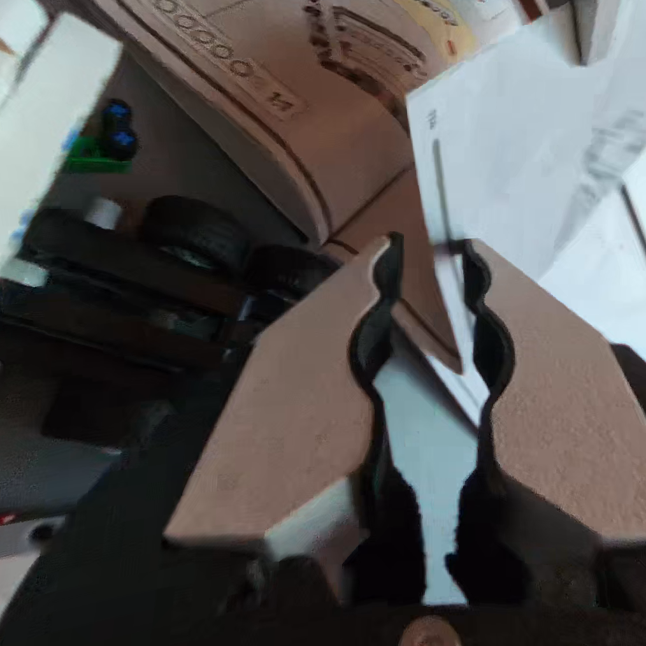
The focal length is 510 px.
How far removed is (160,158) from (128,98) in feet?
0.070

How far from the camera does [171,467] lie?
0.080 m

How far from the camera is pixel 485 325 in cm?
9.9

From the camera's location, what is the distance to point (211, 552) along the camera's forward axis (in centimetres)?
6.9

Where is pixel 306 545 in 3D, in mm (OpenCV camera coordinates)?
(-1, 28, 70)

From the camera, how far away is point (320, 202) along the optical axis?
7.24 inches

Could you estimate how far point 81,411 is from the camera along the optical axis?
0.455ft

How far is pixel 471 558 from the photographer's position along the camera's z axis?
201 mm

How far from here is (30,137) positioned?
0.083 m

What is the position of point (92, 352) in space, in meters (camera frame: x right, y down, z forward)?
(-0.054, 0.007, 0.145)

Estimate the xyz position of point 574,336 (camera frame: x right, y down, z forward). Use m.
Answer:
(0.048, 0.002, 0.089)

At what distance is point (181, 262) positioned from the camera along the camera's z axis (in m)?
0.148

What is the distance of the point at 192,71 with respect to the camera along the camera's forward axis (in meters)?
0.177
